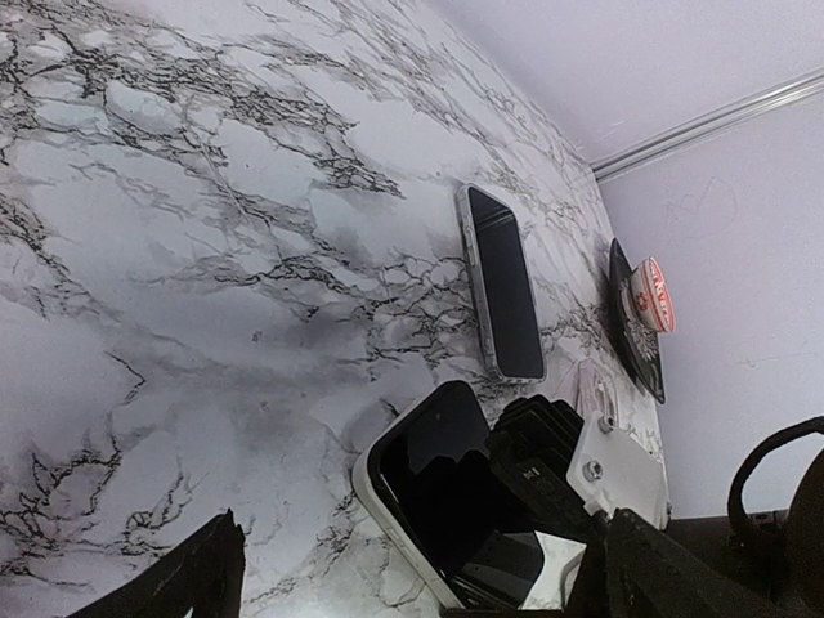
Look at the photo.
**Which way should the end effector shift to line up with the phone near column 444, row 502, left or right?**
Right.

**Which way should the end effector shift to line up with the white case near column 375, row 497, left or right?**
Left.

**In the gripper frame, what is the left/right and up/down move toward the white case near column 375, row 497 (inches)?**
Left by 0.8in, then down by 2.3in.

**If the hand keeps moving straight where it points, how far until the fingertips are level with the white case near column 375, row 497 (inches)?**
2.6in.

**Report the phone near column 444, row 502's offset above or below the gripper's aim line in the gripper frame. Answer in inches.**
Down by 3.0in.

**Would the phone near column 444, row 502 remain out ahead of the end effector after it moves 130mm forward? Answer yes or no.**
No.

